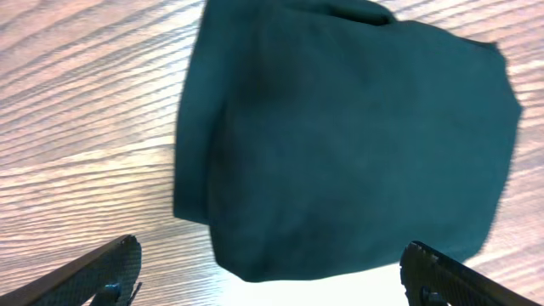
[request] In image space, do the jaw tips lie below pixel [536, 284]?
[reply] no
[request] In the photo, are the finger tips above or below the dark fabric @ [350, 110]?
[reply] below
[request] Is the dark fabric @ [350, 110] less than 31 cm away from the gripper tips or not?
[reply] yes
